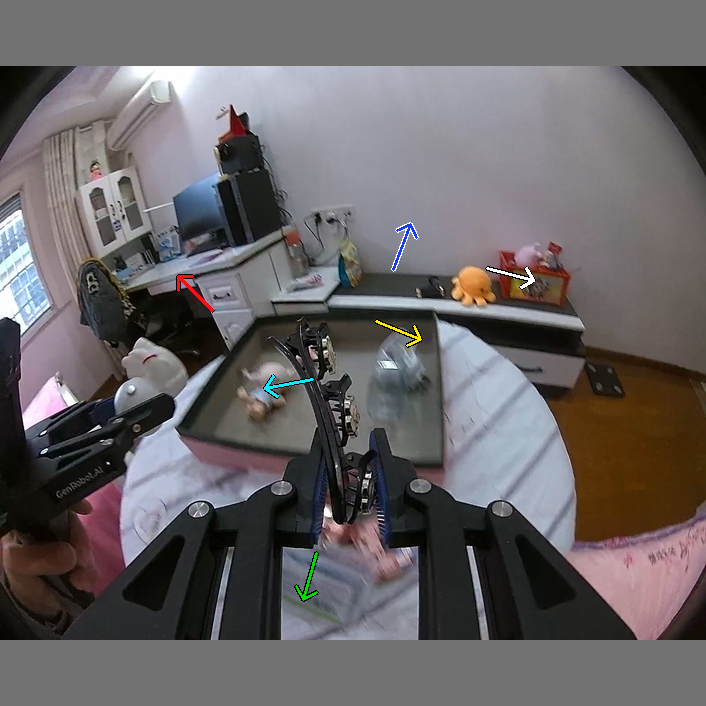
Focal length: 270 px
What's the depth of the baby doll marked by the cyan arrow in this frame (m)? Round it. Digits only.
0.33
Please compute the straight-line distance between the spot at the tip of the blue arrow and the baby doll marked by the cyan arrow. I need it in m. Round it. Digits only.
1.20
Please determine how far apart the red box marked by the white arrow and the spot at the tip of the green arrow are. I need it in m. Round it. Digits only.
1.28
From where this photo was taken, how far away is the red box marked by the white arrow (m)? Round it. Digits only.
0.94
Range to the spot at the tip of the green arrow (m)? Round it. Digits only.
0.14
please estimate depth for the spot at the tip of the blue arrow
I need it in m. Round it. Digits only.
1.19
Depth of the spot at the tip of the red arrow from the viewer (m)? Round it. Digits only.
1.18
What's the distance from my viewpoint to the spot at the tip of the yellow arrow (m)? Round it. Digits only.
0.38
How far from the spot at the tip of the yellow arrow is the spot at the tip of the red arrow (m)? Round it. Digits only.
1.36
